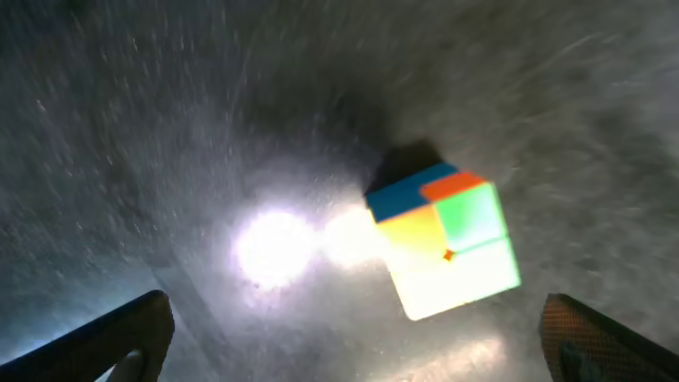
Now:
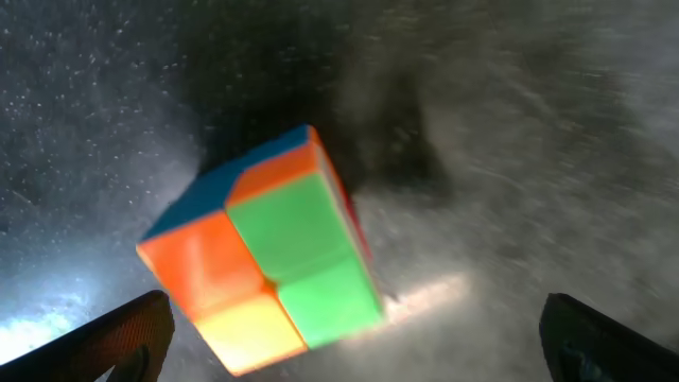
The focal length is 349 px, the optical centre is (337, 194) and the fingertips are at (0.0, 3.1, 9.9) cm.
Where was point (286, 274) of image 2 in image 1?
[461, 248]
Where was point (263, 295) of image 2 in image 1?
[444, 260]
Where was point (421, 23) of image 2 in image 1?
[522, 99]
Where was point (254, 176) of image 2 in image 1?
[439, 186]
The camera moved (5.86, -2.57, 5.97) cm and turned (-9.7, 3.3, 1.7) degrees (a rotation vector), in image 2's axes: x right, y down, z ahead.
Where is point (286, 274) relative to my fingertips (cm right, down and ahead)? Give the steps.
Match in image 1: (461, 248)
Lens distortion: small
Without the rotation = (461, 248) rotated by (9.7, -3.3, -1.7) degrees = (438, 185)
Parallax in x = 438 − 286 = 152 px
Pixels from centre = 438 − 337 = 101 px
Depth = (focal length × move right − pixels from centre × move ahead) / parallax = (349 × 5.86 − 101 × 5.97) / 152 = (2045.14 − 602.97) / 152 = 1442.17 / 152 = 9.5 cm
Right of the camera = (x − centre x) × depth / focal length = (286 − 337) × 9.5 / 349 = -1.4 cm
Down from the camera = (y − centre y) × depth / focal length = (274 − 194) × 9.5 / 349 = 2.2 cm
From the fingertips = (right, down, depth) − fingertips = (-1.4, 2.2, 9.5) − (0.0, 3.1, 9.9) = (-1.4, -0.9, -0.4) cm
Would the fingertips close on that exact spot? yes
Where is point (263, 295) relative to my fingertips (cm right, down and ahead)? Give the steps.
Match in image 1: (444, 260)
Lens distortion: small
Without the rotation = (444, 260) rotated by (9.7, -3.3, -1.7) degrees = (422, 197)
Parallax in x = 422 − 263 = 159 px
Pixels from centre = 422 − 337 = 85 px
Depth = (focal length × move right − pixels from centre × move ahead) / parallax = (349 × 5.86 − 85 × 5.97) / 159 = (2045.14 − 507.45) / 159 = 1537.69 / 159 = 9.7 cm
Right of the camera = (x − centre x) × depth / focal length = (263 − 337) × 9.7 / 349 = -2.1 cm
Down from the camera = (y − centre y) × depth / focal length = (295 − 194) × 9.7 / 349 = 2.8 cm
From the fingertips = (right, down, depth) − fingertips = (-2.1, 2.8, 9.7) − (0.0, 3.1, 9.9) = (-2.1, -0.3, -0.2) cm
Would the fingertips close on that exact spot? maybe
